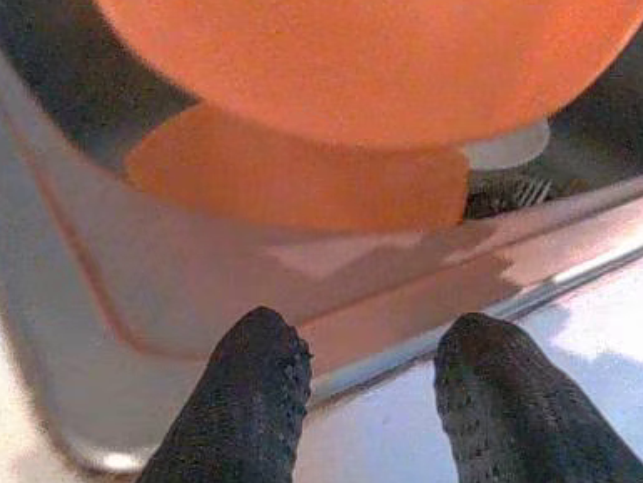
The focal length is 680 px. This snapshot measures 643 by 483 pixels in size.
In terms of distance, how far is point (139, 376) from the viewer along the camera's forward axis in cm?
14.0

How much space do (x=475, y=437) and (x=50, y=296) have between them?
11.6 cm

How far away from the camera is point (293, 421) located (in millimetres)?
84

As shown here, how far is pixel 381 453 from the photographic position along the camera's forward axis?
133 millimetres

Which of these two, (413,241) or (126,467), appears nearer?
(126,467)

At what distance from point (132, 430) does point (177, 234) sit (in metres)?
0.066

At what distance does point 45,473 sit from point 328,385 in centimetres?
5.9

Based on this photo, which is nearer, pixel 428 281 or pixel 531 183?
pixel 428 281

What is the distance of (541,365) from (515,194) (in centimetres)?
42.0

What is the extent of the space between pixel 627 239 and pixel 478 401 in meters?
0.135

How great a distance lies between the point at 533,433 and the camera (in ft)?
0.225

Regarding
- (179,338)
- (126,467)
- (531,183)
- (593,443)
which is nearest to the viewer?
(593,443)

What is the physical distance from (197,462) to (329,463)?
0.228 ft

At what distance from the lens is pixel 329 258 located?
0.590 ft

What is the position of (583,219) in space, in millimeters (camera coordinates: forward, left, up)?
(199, -77, 6)

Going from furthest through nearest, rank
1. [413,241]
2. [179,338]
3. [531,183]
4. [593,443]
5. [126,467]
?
[531,183], [413,241], [179,338], [126,467], [593,443]

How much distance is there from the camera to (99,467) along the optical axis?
12.4 cm

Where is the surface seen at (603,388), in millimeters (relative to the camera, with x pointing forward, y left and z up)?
(154, -66, -34)

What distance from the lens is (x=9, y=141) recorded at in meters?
0.217

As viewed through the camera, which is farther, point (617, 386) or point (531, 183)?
point (531, 183)

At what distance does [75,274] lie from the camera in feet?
0.543

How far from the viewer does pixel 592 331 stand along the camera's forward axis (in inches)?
6.64

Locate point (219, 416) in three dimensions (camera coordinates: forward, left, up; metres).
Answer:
(0.072, 0.011, -0.019)
